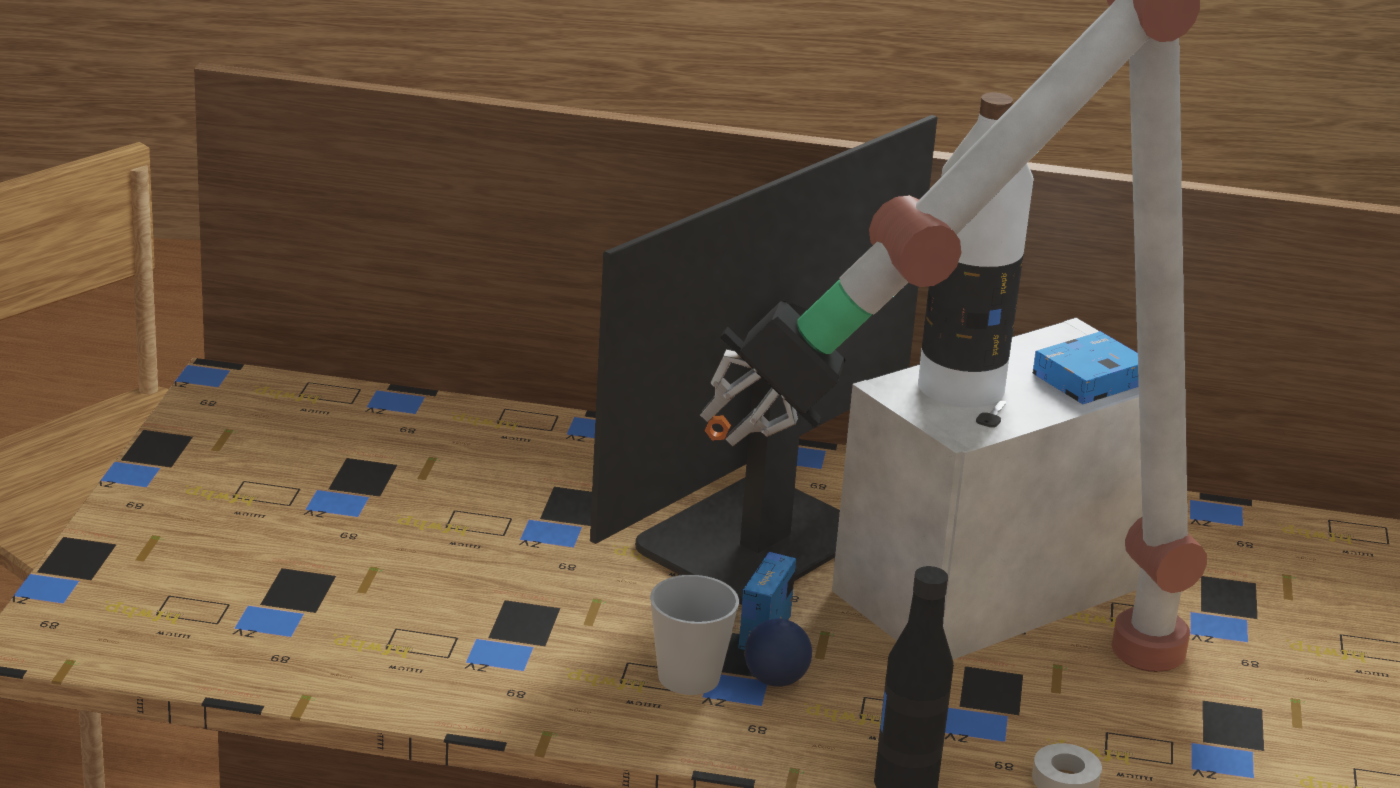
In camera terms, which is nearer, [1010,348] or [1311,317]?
[1010,348]

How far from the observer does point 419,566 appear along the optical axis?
8.756 feet

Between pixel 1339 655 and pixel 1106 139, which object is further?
pixel 1106 139

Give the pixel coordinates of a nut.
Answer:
(716, 435)

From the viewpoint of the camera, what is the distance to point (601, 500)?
8.223ft

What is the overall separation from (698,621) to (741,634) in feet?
0.184

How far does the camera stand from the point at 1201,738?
8.145ft

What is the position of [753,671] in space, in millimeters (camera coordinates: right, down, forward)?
(52, 271, 2495)

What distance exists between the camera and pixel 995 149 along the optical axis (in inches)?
85.93

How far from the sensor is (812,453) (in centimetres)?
293.0

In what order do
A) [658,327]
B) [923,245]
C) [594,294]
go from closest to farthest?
1. [923,245]
2. [658,327]
3. [594,294]

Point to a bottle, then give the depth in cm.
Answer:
(917, 691), 230.5 cm

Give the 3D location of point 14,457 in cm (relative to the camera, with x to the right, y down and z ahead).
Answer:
(-96.8, 9.0, 360.3)

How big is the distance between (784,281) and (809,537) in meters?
0.303

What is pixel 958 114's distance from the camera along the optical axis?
5.233 metres

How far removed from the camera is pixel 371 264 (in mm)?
3026

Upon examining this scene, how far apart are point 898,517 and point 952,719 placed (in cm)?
20.9

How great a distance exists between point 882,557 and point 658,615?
0.867ft

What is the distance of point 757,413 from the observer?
88.74 inches
